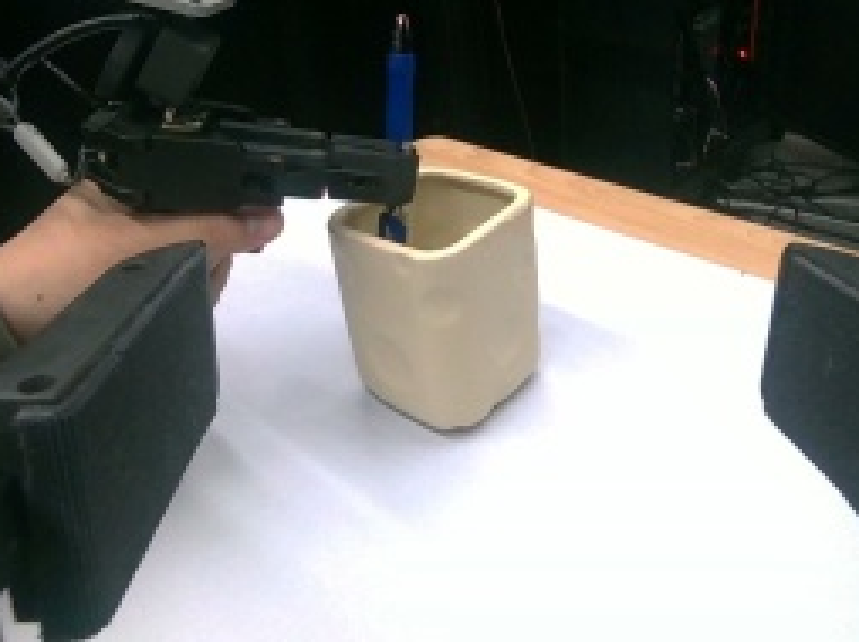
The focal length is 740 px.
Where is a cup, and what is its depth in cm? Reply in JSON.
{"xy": [437, 292], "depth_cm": 32.4}
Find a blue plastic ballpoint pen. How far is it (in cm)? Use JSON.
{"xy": [400, 45], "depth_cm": 31.8}
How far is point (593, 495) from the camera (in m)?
0.328
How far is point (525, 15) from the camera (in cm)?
157.4
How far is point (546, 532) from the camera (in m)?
0.315
